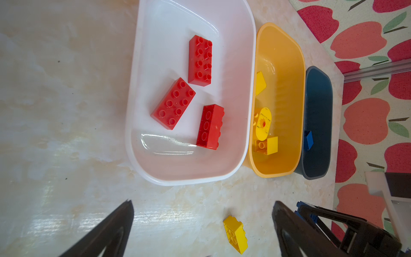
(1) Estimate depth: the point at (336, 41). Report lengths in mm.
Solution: About 533 mm from the camera.
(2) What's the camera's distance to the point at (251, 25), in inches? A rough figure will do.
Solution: 9 in from the camera.
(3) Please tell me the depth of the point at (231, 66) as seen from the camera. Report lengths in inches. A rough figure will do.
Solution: That's 10 in.
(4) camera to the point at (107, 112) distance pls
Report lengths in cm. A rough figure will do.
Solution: 18 cm, roughly.
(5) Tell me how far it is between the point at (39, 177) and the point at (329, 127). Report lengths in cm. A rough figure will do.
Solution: roughly 57 cm
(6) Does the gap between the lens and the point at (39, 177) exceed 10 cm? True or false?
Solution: True
